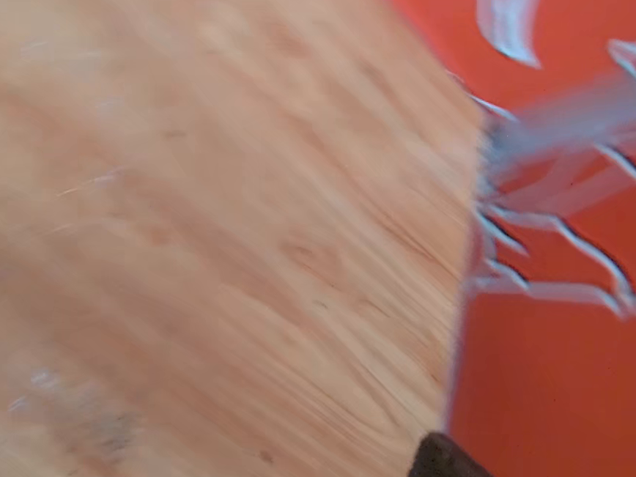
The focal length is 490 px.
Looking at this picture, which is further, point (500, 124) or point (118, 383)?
point (500, 124)

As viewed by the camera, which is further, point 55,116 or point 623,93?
point 623,93

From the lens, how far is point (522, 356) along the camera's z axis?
0.507 meters

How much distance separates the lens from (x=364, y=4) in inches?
18.48

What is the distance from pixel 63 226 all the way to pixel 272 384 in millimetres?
156

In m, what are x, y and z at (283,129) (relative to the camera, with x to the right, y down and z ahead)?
(-0.027, -0.075, 0.362)

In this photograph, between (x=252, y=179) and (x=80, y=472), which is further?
(x=252, y=179)

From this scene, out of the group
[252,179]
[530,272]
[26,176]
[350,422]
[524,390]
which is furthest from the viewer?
[530,272]

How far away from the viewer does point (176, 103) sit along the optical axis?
0.295 metres

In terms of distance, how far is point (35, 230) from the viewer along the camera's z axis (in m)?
0.219

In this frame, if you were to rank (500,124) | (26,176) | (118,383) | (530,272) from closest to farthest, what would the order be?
(26,176) → (118,383) → (530,272) → (500,124)

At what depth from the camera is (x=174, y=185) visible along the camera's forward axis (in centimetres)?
28.4

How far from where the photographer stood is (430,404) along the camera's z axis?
42.1 centimetres

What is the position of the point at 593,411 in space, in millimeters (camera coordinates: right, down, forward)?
(191, 115, 453)

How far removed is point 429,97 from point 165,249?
333 millimetres

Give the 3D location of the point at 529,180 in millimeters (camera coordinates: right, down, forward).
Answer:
(211, -63, 603)

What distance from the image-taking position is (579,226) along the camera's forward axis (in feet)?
1.768

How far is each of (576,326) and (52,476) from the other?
429mm

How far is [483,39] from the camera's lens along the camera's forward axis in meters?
0.555

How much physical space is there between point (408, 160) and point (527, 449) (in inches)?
9.06

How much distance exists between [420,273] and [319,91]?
16.2cm

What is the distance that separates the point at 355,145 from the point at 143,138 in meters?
0.194

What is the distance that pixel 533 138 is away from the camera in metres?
0.614
